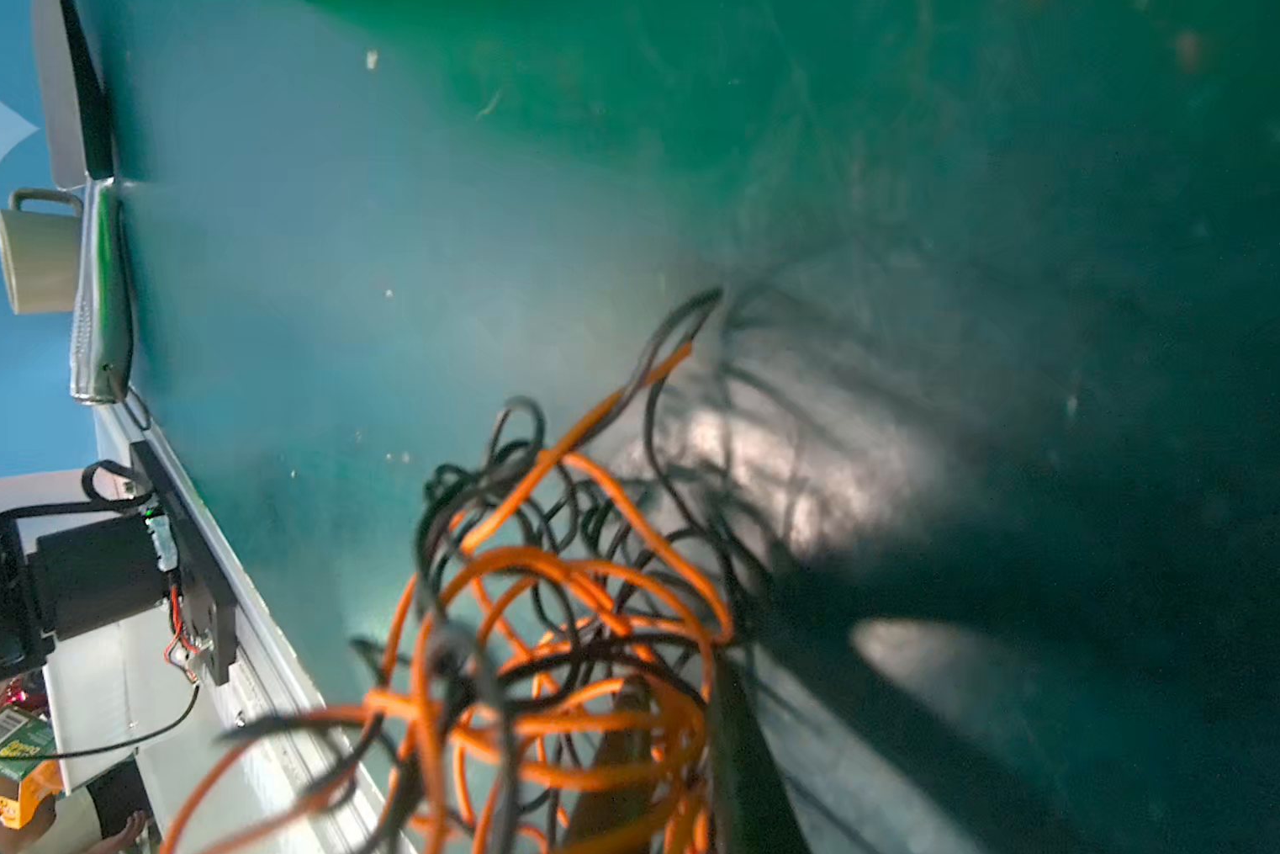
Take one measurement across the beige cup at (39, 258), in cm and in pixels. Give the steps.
Real size ≈ 8.3 cm
Edges: (39, 188), (39, 312)
Size in pixels = 312 − 188 = 124 px
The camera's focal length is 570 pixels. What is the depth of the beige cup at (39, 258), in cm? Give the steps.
Distance = focal length × real size ÷ size in pixels = 570 × 8.3 ÷ 124 = 38.2 cm
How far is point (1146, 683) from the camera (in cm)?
7.2
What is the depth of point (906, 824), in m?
0.095
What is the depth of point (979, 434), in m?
0.080
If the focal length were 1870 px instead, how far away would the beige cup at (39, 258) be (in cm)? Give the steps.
Distance = focal length × real size ÷ size in pixels = 1870 × 8.3 ÷ 124 = 125.2 cm
